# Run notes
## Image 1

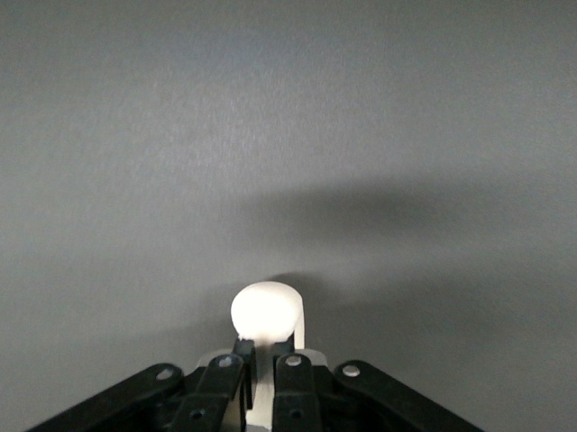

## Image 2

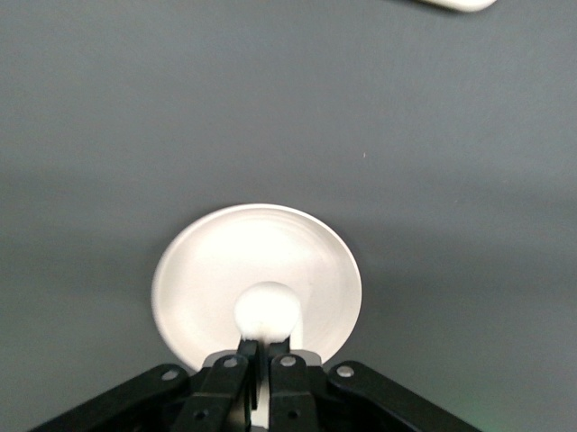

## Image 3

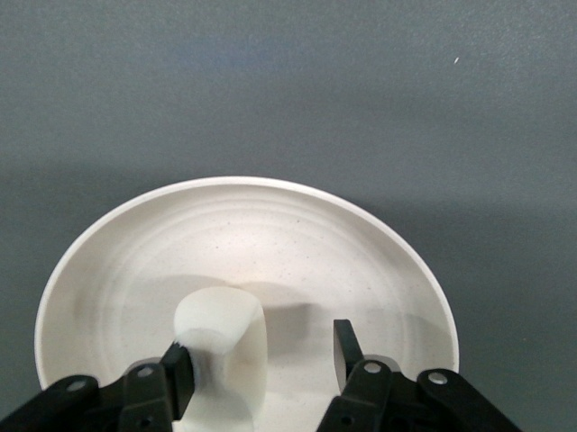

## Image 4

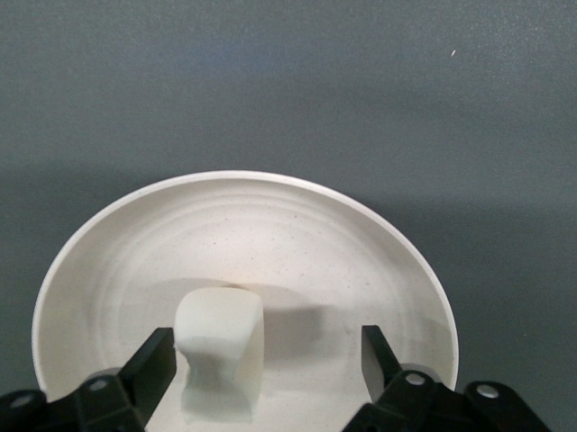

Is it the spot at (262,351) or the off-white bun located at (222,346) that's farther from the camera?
the spot at (262,351)
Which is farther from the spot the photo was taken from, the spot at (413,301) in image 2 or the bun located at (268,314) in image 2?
the spot at (413,301) in image 2
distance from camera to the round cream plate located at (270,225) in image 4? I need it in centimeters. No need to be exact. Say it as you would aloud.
sixteen centimetres
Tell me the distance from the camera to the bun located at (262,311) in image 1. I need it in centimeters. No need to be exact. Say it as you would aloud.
fourteen centimetres
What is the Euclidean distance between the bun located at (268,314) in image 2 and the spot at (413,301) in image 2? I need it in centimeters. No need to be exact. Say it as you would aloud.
twenty-nine centimetres
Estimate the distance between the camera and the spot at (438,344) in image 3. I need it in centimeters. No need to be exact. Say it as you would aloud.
seventeen centimetres
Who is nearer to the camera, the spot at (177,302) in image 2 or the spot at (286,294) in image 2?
the spot at (286,294) in image 2
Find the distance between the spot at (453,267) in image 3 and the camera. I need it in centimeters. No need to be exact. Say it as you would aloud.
eighteen centimetres
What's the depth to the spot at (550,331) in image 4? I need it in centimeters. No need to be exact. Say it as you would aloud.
nineteen centimetres
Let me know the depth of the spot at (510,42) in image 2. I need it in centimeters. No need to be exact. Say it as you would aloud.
thirty-one centimetres
